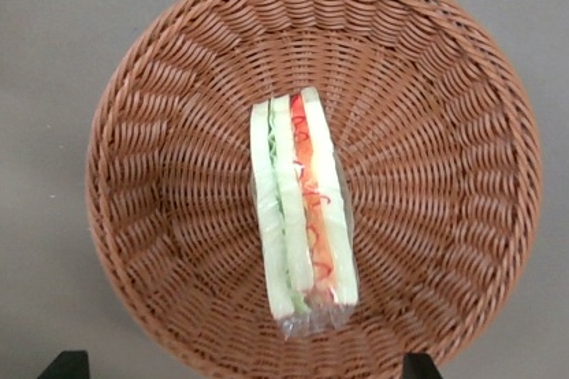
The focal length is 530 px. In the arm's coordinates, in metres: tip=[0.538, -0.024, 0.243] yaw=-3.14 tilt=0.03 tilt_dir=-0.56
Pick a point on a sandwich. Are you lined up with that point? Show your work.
Sandwich: at (302, 214)
Where the gripper would land: (271, 250)
Offset right in the picture ≈ 0.017 m
Offset up in the picture ≈ 0.018 m
Picture right, in the arm's axes = (cos(yaw), sin(yaw)) = (cos(-3.14), sin(-3.14)) = (-1.000, -0.002)
Picture up, in the arm's axes = (-sin(yaw), cos(yaw)) = (0.002, -1.000)
Move = offset right × picture right + offset up × picture up = 0.017 × (-1.000, -0.002) + 0.018 × (0.002, -1.000) = (-0.017, -0.018) m
Goal = tip + move = (0.538, -0.024) + (-0.017, -0.018) = (0.521, -0.042) m
Length of the move = √((-0.017)² + (-0.018)²) = 0.025 m
Lined up (within 0.02 m)? 0.025 ≥ 0.02, so no
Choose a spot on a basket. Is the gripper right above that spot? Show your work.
Basket: at (450, 129)
Where the gripper would land: (271, 250)
Offset right in the picture ≈ 0.122 m
Offset up in the picture ≈ 0.061 m
Picture right, in the arm's axes = (cos(yaw), sin(yaw)) = (cos(-3.14), sin(-3.14)) = (-1.000, -0.002)
Picture up, in the arm's axes = (-sin(yaw), cos(yaw)) = (0.002, -1.000)
Move = offset right × picture right + offset up × picture up = 0.122 × (-1.000, -0.002) + 0.061 × (0.002, -1.000) = (-0.122, -0.061) m
Goal = tip + move = (0.538, -0.024) + (-0.122, -0.061) = (0.416, -0.085) m
Length of the move = √((-0.122)² + (-0.061)²) = 0.136 m
Lined up (within 0.02 m)? 0.136 ≥ 0.02, so no
